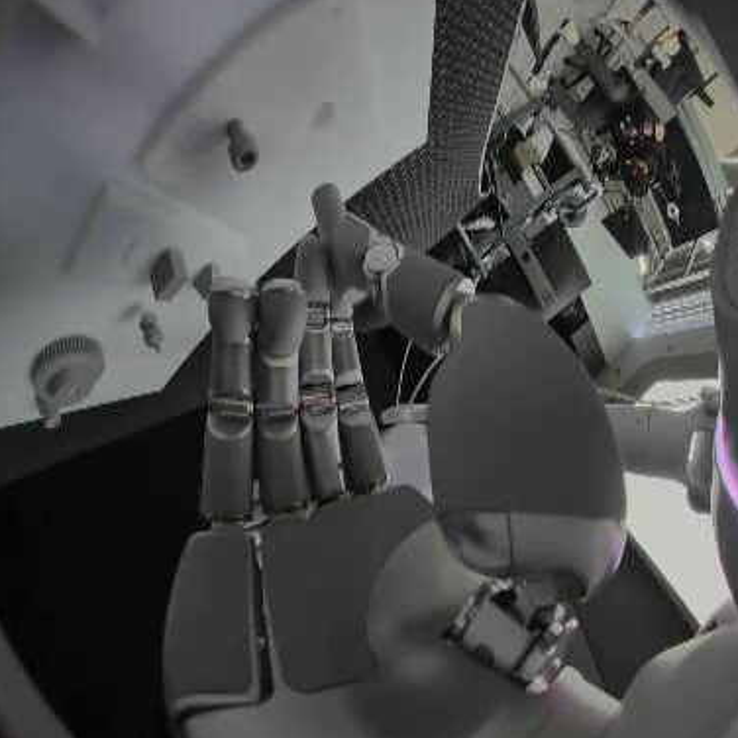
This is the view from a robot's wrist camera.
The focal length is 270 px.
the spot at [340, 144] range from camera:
150 mm
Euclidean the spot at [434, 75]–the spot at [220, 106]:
148 mm
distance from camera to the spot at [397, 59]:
108 mm
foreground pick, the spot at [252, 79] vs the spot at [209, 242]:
The spot at [252, 79]
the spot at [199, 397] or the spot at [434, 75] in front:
The spot at [434, 75]
